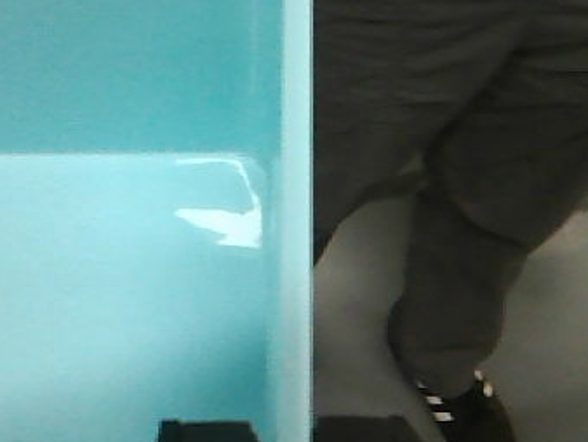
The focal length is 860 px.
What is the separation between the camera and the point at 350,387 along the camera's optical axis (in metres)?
1.29

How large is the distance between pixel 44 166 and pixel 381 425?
16.1 cm

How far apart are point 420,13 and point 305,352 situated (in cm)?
49.1

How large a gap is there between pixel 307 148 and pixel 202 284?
11.0 cm

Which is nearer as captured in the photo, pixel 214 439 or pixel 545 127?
pixel 214 439

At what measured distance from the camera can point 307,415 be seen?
0.10 m

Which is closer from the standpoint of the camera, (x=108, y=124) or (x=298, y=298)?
(x=298, y=298)

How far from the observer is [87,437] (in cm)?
21.2

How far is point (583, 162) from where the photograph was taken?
79.0 cm

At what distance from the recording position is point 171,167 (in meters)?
0.24

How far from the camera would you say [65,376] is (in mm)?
216

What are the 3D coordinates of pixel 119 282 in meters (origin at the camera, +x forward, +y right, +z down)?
(0.226, -0.046, 0.016)

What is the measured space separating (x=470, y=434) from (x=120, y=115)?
107.6 cm

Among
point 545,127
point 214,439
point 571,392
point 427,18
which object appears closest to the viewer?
point 214,439

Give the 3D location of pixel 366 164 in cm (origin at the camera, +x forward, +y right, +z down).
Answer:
(69.2, 5.8, -4.5)

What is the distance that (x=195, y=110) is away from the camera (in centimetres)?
22.8

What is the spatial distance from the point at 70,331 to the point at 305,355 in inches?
4.85

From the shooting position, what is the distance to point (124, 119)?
23.1 cm

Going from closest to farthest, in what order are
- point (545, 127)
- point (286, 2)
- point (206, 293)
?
point (286, 2)
point (206, 293)
point (545, 127)

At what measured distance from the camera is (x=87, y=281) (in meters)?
0.22

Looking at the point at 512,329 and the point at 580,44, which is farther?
the point at 512,329

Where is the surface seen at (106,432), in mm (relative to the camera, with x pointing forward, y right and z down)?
(213, -47, 53)
